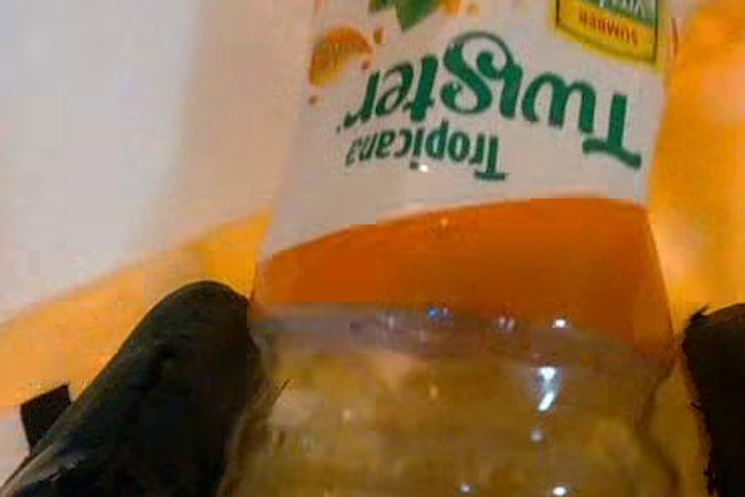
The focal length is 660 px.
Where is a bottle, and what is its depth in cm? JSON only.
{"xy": [450, 492], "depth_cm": 7.1}
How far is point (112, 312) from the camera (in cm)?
11.5
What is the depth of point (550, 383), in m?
0.073
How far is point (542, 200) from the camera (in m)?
0.073
